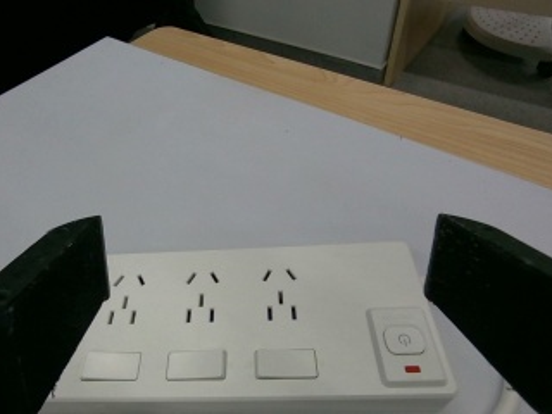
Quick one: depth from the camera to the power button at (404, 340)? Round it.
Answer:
18 cm
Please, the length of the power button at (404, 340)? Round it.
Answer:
2 cm
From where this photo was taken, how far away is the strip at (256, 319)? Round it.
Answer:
20 cm
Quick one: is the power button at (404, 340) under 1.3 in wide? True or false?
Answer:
true
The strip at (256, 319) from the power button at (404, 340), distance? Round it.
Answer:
7 cm
